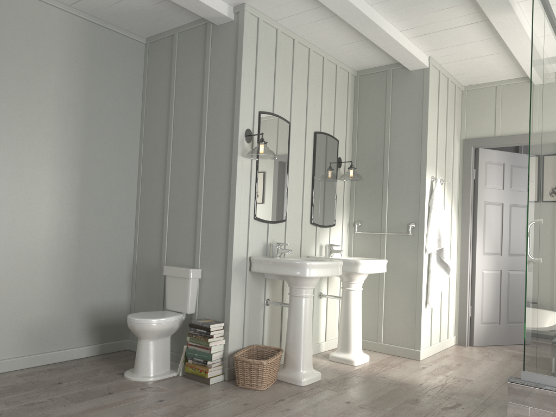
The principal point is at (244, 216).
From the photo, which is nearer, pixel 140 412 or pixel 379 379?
pixel 140 412

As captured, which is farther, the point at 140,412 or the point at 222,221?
the point at 222,221

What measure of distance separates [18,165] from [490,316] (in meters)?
4.78

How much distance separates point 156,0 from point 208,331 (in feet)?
8.10

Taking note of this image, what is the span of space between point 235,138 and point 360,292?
5.78ft

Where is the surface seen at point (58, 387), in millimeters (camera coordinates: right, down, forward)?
(-1221, 1127, 3145)

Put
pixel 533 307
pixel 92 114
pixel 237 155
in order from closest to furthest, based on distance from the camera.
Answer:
pixel 533 307 < pixel 237 155 < pixel 92 114

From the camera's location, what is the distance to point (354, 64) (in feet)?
15.5

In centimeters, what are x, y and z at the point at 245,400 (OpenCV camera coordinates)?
(0, 118, 307)

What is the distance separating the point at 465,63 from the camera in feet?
14.9

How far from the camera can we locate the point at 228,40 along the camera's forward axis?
3.67 m

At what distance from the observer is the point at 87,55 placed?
390 centimetres

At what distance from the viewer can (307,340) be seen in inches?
139

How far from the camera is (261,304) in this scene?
3776 mm

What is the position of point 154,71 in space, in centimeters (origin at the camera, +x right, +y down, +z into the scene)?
(-79, -127, 423)

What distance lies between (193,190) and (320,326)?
1.78m

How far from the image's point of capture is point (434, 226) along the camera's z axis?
4.40 metres

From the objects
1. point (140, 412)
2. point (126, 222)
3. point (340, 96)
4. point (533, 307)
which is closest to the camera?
point (533, 307)

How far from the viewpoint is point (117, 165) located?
13.5 feet

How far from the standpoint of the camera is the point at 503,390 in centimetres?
357

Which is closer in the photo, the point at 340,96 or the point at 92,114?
the point at 92,114

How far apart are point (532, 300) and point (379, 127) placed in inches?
111

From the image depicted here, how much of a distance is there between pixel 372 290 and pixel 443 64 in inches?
89.8
